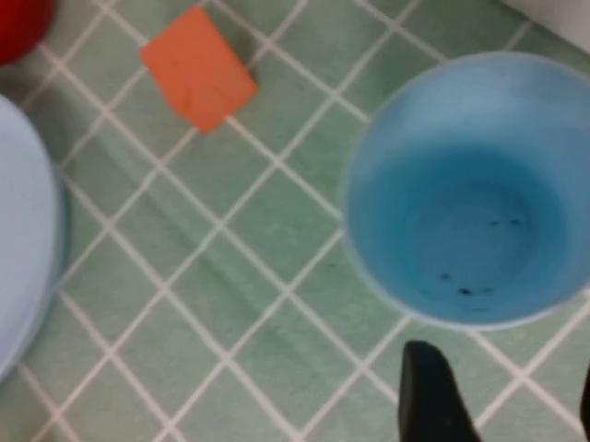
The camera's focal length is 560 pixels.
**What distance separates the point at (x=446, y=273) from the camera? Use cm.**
Roughly 24.0 cm.

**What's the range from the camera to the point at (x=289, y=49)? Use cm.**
Roughly 29.8 cm.

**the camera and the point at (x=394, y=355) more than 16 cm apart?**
Yes.

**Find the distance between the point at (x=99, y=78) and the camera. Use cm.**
Roughly 33.8 cm.

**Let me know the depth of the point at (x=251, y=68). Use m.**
Roughly 0.301 m.

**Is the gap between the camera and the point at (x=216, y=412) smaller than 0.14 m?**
No.

